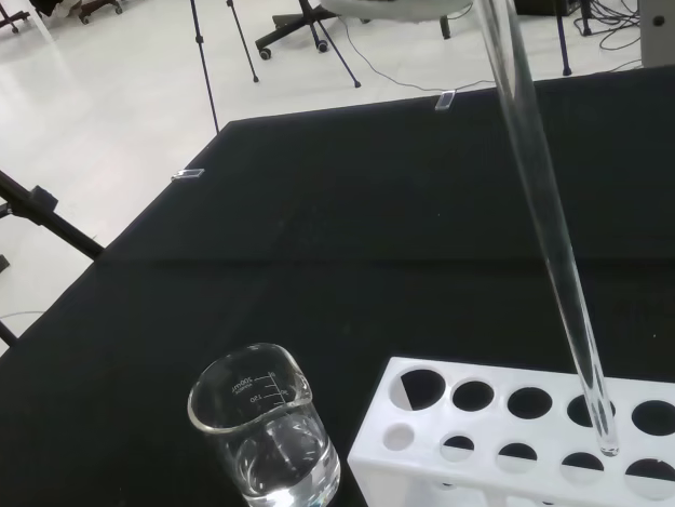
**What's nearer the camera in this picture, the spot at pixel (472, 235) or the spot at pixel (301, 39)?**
the spot at pixel (472, 235)

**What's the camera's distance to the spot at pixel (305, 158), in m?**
roughly 0.831 m

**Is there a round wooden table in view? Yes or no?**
no

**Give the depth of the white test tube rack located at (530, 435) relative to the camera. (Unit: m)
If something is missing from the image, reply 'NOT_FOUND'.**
roughly 0.313 m

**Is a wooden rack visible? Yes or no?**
no

